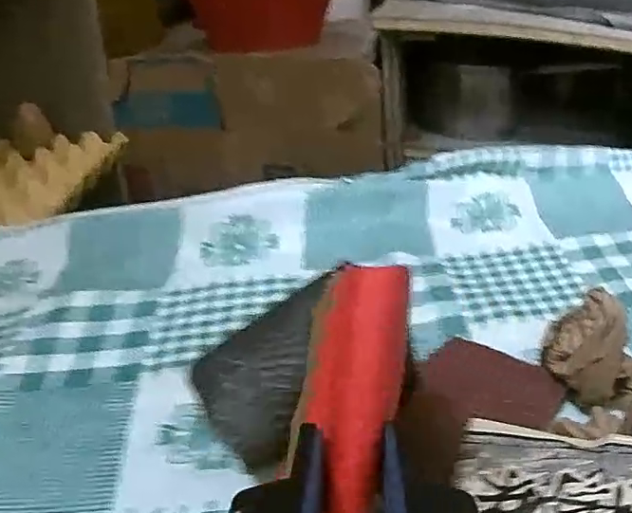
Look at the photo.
1. Please give distance of point (188, 104) from point (370, 421).
1) 65 cm
2) 116 cm
3) 208 cm
4) 371 cm
1) 65 cm
2. Find the depth of point (550, 367).
1) 23 cm
2) 13 cm
3) 8 cm
1) 23 cm
3. need distance point (260, 187) to point (563, 423)
1) 16 cm
2) 25 cm
2) 25 cm
4. Is point (370, 421) more in the foreground than point (145, 493)?
1) No
2) Yes
2) Yes
